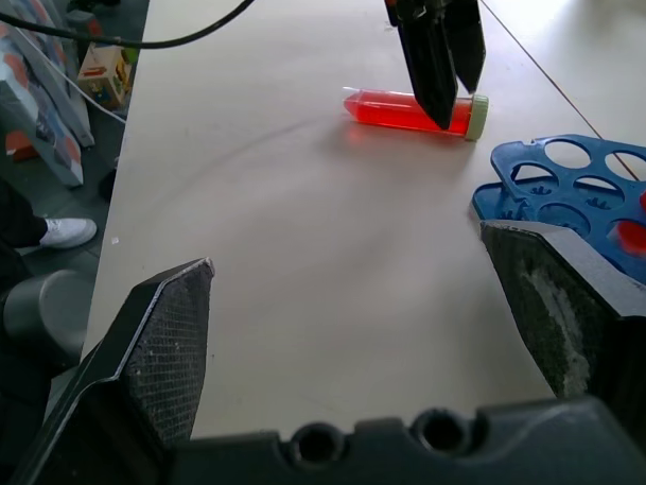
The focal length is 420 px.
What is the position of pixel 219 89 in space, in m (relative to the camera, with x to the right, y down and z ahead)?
(-0.096, -0.141, 0.382)

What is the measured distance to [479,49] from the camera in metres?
0.279

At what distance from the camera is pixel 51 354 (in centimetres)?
37.1

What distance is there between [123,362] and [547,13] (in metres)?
0.560

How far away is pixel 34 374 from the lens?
362 millimetres

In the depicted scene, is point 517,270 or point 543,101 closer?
point 517,270

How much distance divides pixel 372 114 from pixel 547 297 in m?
0.278

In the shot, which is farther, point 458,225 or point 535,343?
point 458,225

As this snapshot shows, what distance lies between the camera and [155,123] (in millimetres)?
353

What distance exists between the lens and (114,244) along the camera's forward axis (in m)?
0.278

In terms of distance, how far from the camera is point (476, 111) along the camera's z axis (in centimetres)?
30.6

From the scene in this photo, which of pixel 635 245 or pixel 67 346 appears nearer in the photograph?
pixel 635 245

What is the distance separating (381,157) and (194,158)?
0.484 feet

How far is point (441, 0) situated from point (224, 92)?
0.214 metres

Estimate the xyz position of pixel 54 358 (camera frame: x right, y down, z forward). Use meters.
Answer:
(-0.247, 0.107, 0.375)

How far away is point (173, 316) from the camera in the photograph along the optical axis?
3.01 inches

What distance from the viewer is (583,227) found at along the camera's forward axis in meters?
0.244

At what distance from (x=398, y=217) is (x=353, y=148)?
3.04 inches

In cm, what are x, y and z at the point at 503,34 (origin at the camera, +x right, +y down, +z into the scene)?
(18.8, -21.7, 43.5)

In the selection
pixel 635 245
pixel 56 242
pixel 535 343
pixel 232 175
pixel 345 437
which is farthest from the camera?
pixel 56 242

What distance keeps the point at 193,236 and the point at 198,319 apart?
0.669 ft

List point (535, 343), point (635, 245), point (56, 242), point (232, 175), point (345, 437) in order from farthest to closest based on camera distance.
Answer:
point (56, 242)
point (232, 175)
point (635, 245)
point (535, 343)
point (345, 437)

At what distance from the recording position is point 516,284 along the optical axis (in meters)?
0.089
